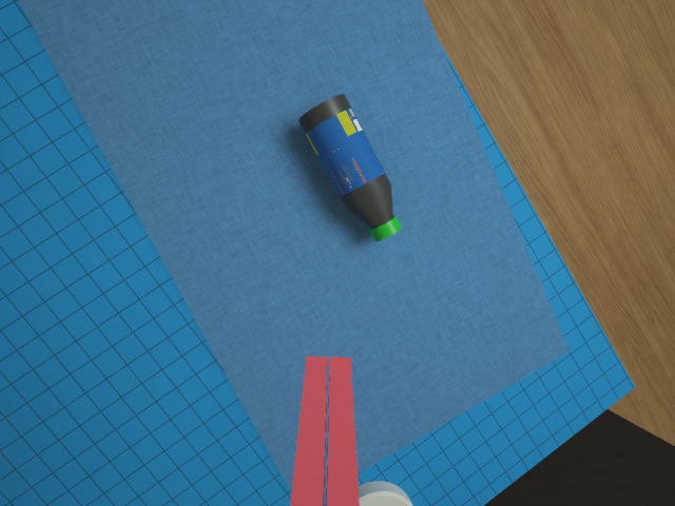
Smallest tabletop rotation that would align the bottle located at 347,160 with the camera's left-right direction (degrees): 61°
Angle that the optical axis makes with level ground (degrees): 80°
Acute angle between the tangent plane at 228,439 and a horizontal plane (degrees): 0°
